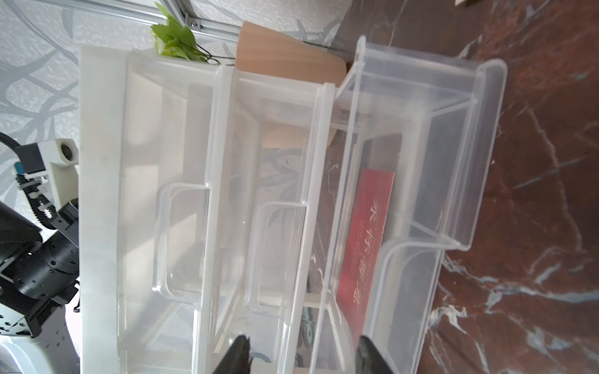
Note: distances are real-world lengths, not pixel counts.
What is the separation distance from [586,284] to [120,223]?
0.24 meters

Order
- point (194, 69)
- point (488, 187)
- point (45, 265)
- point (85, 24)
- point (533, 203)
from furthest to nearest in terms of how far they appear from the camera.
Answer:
point (85, 24)
point (45, 265)
point (194, 69)
point (488, 187)
point (533, 203)

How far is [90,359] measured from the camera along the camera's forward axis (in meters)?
0.18

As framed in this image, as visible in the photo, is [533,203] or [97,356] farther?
[97,356]

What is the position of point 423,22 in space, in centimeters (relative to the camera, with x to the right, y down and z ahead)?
(10.9, -13.3, 22.9)

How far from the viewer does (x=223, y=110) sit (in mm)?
152

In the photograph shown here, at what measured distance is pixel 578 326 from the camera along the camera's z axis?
3.58 inches

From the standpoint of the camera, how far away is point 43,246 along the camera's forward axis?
0.31 metres

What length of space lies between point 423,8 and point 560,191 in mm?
197

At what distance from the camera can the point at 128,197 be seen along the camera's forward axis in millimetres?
171

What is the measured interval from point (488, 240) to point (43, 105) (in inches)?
39.52

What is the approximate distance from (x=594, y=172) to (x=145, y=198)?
23.6 cm

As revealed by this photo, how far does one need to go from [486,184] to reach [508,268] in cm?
4.3

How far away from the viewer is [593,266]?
9.0cm

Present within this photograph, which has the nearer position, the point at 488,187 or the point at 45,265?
the point at 488,187

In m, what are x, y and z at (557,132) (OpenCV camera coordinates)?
(0.111, -0.022, 0.110)

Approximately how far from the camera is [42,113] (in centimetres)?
69.9

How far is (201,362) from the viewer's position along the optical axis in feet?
0.54

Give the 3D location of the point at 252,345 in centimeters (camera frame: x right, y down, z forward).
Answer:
(-3.8, 12.0, 19.8)

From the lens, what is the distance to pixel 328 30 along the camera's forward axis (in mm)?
673

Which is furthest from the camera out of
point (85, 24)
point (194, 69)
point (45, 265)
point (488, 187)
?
point (85, 24)

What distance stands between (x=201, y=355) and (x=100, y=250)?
0.09 m
